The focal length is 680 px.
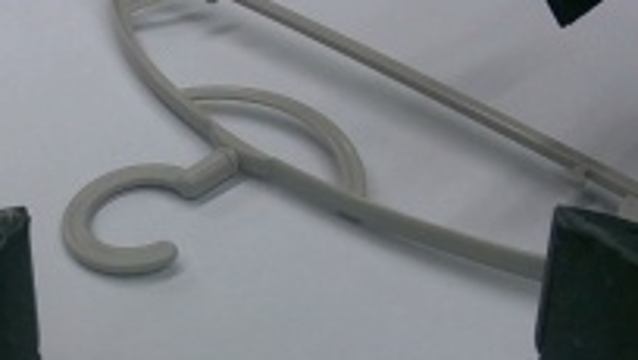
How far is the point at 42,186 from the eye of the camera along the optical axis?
293 millimetres

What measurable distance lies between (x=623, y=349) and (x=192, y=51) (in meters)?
0.347

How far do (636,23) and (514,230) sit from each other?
23.9cm

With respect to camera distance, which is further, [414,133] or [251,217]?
[414,133]

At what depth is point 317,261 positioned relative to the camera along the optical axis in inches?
10.79

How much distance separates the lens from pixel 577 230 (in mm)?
95

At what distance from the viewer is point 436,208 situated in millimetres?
307

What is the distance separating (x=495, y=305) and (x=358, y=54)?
0.170m

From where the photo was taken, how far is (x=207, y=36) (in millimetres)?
415

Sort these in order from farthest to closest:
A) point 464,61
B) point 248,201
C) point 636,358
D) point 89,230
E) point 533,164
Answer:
point 464,61 > point 533,164 > point 248,201 > point 89,230 > point 636,358

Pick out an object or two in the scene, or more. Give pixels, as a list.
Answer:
- hanger (323, 158)

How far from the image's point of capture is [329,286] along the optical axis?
264 mm

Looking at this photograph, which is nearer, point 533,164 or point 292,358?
point 292,358

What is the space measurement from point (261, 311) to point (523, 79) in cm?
22.7

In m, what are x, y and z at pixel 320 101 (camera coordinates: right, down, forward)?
(0.000, -0.042, 0.368)

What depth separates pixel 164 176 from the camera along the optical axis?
0.295m

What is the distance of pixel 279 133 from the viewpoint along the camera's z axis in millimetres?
341

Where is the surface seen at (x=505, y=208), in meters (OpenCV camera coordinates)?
(0.081, 0.013, 0.311)
